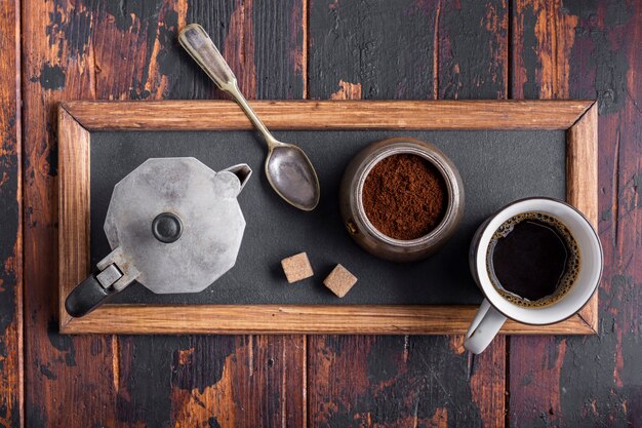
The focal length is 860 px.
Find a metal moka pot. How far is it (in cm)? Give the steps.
Pixel: (167, 231)
Endpoints: (67, 311), (247, 167)
Span in pixels = √((247 − 67)² + (311 − 167)²) = 231 px
Physical span ≈ 14.0 cm
Distance = focal length × physical span ÷ span in pixels = 860 × 14.0 ÷ 231 = 52.1 cm
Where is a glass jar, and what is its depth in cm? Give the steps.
Pixel: (367, 227)
Endpoints: (340, 188), (462, 216)
Span in pixels = √((462 − 340)² + (216 − 188)²) = 125 px
Physical span ≈ 7.7 cm
Distance = focal length × physical span ÷ span in pixels = 860 × 7.7 ÷ 125 = 53.0 cm
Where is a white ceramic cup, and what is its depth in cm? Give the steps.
Pixel: (521, 313)
Endpoints: (464, 344), (585, 219)
Span in pixels = √((585 − 464)² + (344 − 219)²) = 174 px
Physical span ≈ 10.7 cm
Distance = focal length × physical span ÷ span in pixels = 860 × 10.7 ÷ 174 = 52.9 cm
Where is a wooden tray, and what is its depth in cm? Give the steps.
Pixel: (313, 121)
Endpoints: (63, 228), (596, 183)
Span in pixels = √((596 − 63)² + (228 − 183)²) = 535 px
Physical span ≈ 35.6 cm
Distance = focal length × physical span ÷ span in pixels = 860 × 35.6 ÷ 535 = 57.2 cm
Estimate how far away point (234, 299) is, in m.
0.57
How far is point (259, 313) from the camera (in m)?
0.57
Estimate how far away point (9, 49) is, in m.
0.58
